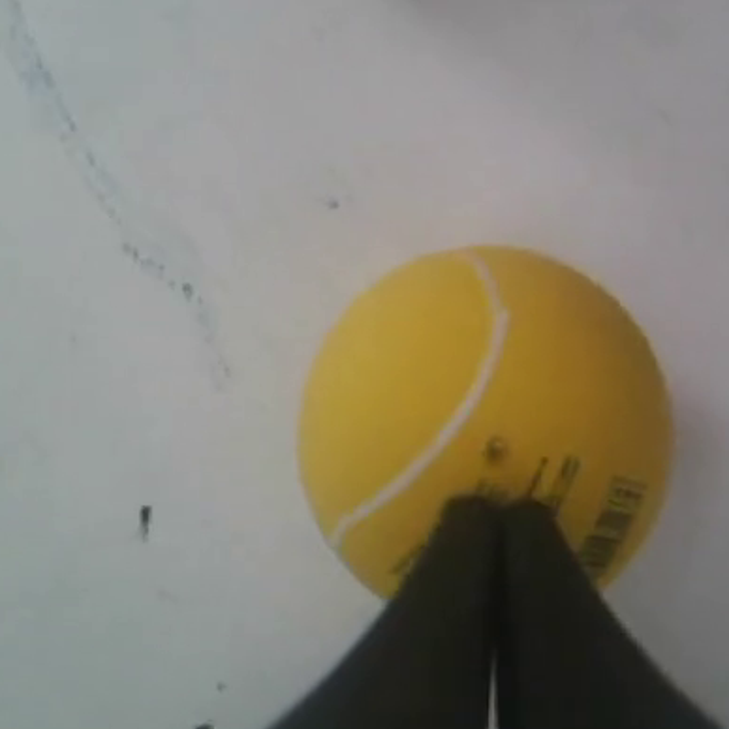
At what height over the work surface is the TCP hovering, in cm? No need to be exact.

about 6 cm

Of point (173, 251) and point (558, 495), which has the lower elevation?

point (173, 251)

